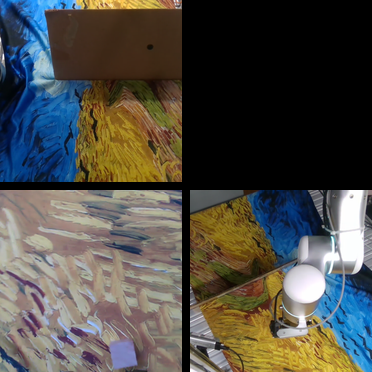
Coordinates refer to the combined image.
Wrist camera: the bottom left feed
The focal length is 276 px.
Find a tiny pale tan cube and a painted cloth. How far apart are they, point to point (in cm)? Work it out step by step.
Tiny pale tan cube: pixel (122, 353), depth ~ 34.2 cm
Painted cloth: pixel (168, 282), depth ~ 36.6 cm
Offset across the image ~ 10.9 cm
Depth offset = 36.6 - 34.2 = 2.4 cm
Distance = sqrt(offset across the image**2 + depth offset**2) = sqrt(10.9**2 + 2.4**2) = 11.2 cm
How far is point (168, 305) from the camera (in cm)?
36.7
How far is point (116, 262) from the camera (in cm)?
36.7
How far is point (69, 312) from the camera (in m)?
0.370
